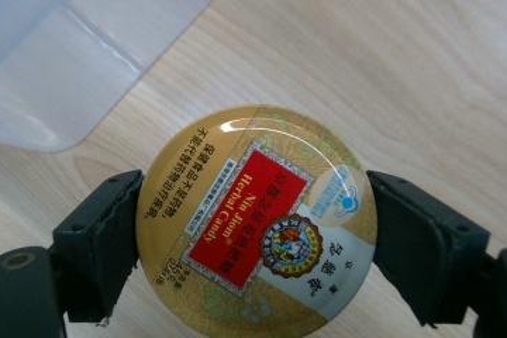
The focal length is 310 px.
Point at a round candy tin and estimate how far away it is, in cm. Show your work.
Pixel: (257, 226)
Edge pixels: (137, 221), (375, 221)
Size in the image = 375 - 137 = 238 px
Physical size: about 6.4 cm
Distance = focal length * physical size / size in the image = 310 * 6.4 / 238 = 8.3 cm
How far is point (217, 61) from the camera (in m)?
0.183
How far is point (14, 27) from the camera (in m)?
0.177
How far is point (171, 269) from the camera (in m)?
0.082
